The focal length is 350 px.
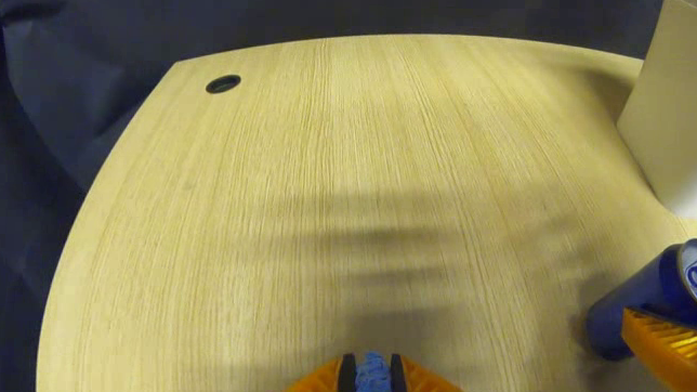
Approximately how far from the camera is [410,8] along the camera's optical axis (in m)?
0.44

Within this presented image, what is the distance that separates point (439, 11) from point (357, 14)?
4.88 inches

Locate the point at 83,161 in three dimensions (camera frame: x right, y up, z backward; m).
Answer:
(-0.502, 0.081, -0.514)

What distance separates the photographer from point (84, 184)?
1.625 ft

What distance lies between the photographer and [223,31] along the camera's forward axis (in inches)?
17.66

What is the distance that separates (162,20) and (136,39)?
0.06m

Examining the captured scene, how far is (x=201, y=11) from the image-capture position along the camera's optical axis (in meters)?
0.41

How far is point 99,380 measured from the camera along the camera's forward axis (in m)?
0.17

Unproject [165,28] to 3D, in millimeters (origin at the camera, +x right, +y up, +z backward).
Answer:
(-281, 291, -416)

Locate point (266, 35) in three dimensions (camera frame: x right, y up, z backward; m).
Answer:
(-0.127, 0.280, -0.469)

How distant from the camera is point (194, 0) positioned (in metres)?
0.38

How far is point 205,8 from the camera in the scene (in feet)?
1.32

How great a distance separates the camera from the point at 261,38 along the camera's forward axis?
1.550 feet

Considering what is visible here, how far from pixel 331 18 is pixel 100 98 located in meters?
0.43

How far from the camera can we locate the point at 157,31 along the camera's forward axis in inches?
16.40
